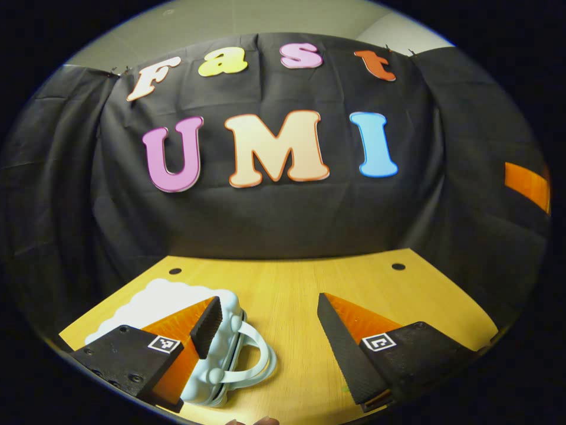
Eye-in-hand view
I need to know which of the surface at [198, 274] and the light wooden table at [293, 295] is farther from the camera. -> The surface at [198, 274] lies farther out.
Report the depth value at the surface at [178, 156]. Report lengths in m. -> That's 0.586 m.
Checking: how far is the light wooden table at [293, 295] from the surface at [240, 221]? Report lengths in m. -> ~0.337 m
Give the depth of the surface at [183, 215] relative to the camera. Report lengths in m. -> I'd estimate 0.648 m.
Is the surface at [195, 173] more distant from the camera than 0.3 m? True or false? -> True
